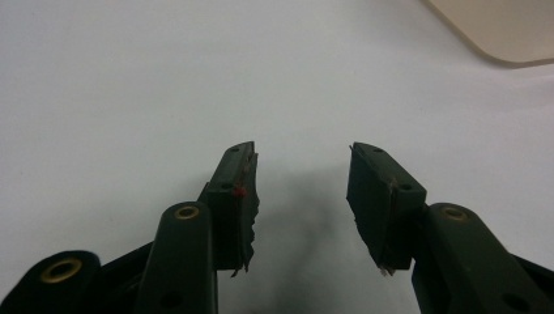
- Between the point at column 298, row 283 and the point at column 110, row 73, what's closest to the camera?
- the point at column 298, row 283
- Between the point at column 286, row 81 and the point at column 403, row 16, what's closest to the camera?
- the point at column 286, row 81
- Between the point at column 199, row 122 and the point at column 348, row 233, what's closest to the camera?
- the point at column 348, row 233
